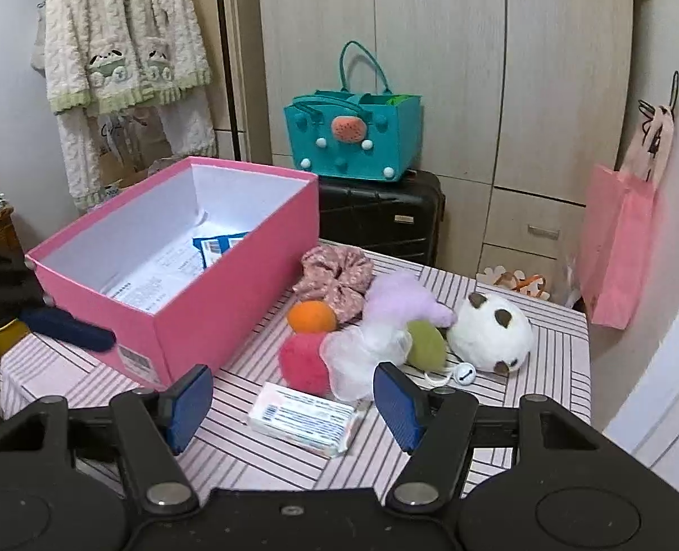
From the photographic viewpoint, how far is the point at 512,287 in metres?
1.156

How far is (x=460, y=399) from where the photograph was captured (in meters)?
0.097

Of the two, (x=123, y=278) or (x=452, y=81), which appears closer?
(x=123, y=278)

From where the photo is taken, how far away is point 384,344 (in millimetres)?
342

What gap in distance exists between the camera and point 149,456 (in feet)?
0.210

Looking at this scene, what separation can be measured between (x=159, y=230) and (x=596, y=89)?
105.8cm

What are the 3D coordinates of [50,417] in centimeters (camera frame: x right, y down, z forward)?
(-5.9, 2.9, 6.8)

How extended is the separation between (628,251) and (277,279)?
622 mm

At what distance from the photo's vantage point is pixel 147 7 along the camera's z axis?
101.7 cm

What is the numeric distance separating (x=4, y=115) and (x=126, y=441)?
5.982ft

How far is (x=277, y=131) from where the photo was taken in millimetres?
1258

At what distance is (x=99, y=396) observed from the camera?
0.339m

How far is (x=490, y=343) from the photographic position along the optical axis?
0.354m

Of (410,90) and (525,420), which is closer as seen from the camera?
(525,420)

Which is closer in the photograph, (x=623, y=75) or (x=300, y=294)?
(x=300, y=294)

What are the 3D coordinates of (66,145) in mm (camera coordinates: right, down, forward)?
(-826, -409, 1042)

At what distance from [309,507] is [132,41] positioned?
1.376 metres
